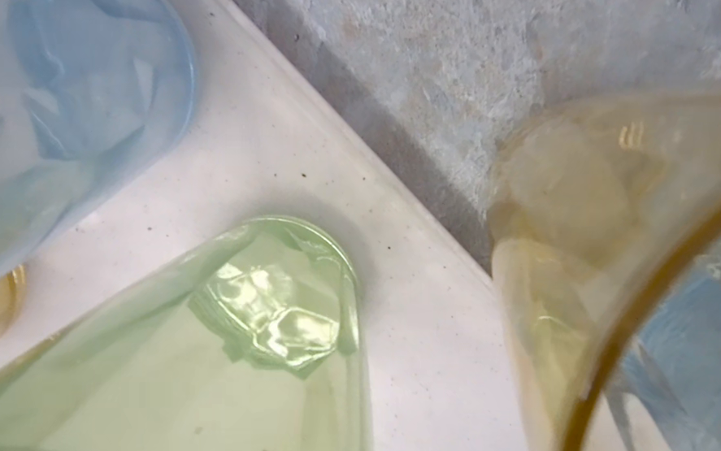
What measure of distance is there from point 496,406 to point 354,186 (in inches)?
3.84

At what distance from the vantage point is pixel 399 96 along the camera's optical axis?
0.606 feet

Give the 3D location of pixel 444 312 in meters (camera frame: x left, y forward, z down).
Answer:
(-0.031, 0.200, 0.030)

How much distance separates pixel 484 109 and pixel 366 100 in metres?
0.040

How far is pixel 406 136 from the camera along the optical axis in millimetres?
188

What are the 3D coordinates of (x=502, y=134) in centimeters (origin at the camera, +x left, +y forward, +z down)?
(-4.9, 18.5, -2.9)

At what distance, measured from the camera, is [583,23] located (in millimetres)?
174

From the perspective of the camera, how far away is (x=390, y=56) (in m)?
0.182

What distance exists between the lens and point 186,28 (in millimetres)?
181

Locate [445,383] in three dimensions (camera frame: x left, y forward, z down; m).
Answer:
(-0.033, 0.207, 0.057)

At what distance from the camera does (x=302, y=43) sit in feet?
0.600

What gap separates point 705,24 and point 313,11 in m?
0.127

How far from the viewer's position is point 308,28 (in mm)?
182

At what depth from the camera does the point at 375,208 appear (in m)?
0.192

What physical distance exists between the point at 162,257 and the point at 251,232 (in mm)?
36

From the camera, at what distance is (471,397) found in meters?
0.208
